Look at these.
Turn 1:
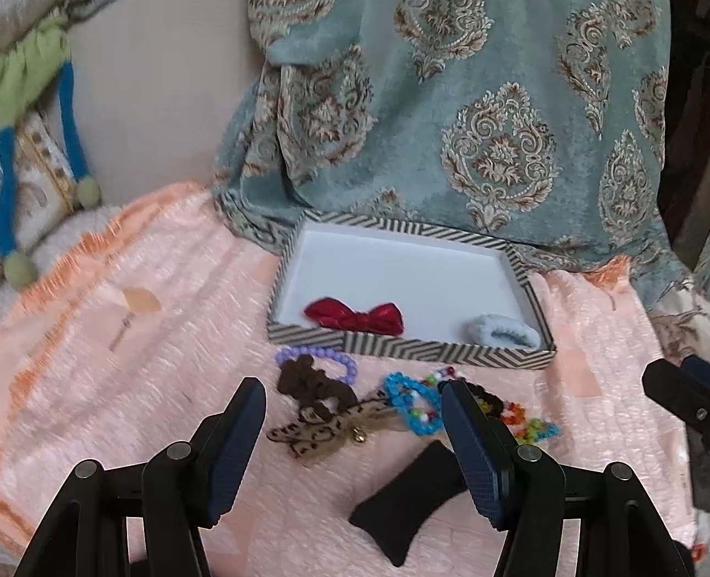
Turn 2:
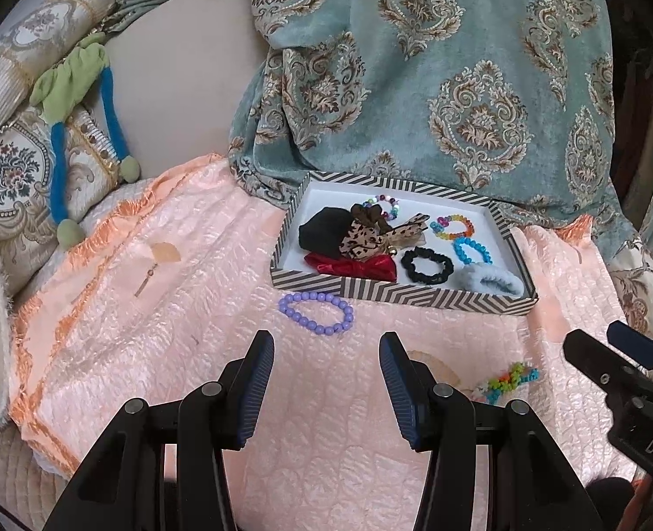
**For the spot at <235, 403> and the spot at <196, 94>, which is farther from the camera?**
the spot at <196, 94>

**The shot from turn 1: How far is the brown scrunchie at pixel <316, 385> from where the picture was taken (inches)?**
11.1 inches

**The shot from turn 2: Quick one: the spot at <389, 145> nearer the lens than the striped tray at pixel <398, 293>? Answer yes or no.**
no

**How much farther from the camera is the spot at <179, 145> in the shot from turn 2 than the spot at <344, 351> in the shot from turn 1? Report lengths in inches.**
8.0 inches

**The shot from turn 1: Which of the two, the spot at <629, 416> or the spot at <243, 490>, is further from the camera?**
the spot at <629, 416>

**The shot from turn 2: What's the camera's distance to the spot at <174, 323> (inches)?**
9.2 inches

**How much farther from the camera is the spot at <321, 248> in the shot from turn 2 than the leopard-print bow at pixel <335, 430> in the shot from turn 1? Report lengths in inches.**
2.3 inches

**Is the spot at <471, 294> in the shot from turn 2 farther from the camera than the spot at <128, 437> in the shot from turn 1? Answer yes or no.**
yes

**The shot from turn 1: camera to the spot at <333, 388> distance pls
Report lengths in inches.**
11.3 inches

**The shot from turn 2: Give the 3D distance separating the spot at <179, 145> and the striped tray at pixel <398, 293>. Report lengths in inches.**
24.1 inches

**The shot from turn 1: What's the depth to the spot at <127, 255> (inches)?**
16.3 inches

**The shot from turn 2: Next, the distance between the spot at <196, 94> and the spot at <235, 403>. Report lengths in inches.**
25.2 inches

